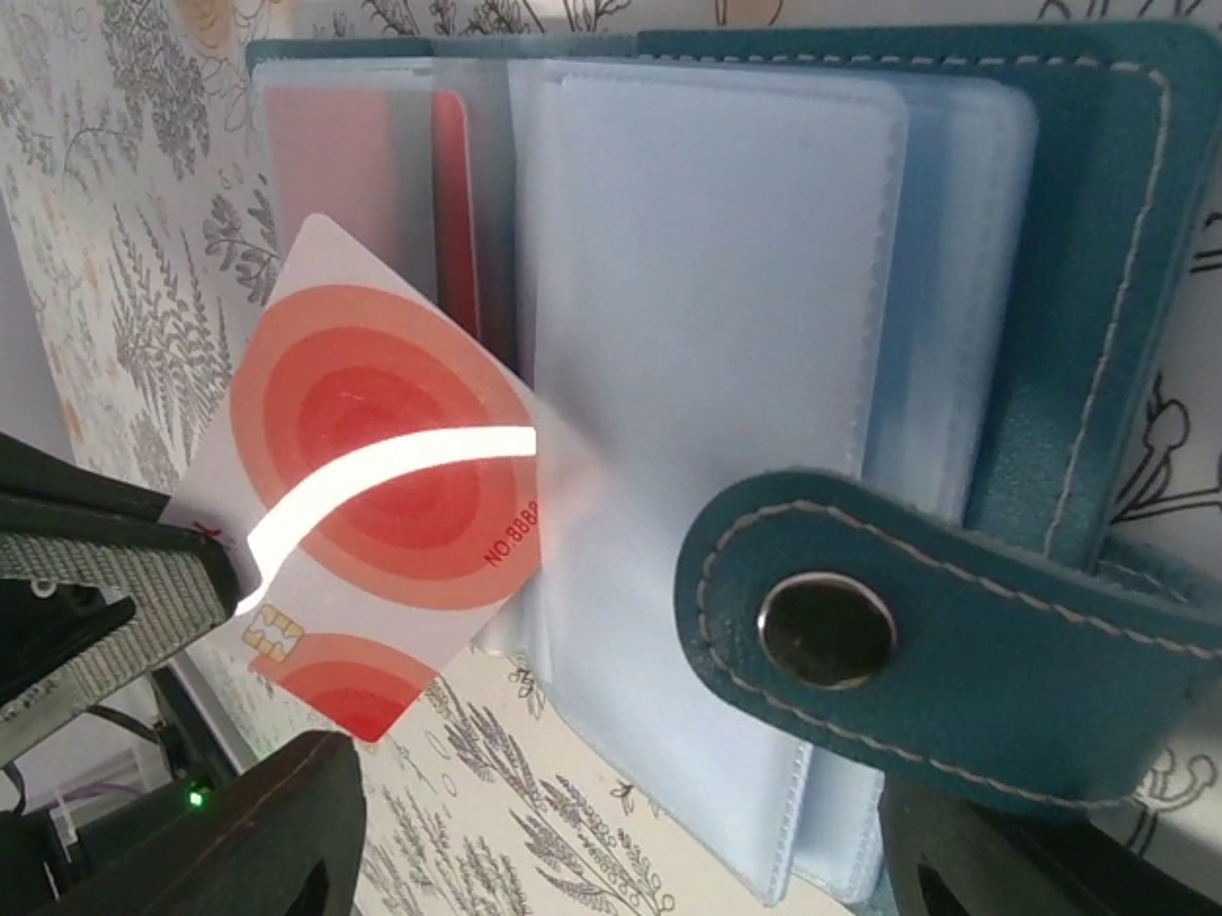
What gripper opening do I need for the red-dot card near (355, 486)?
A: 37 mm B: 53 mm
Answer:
B
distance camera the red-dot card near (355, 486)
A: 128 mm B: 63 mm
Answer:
A
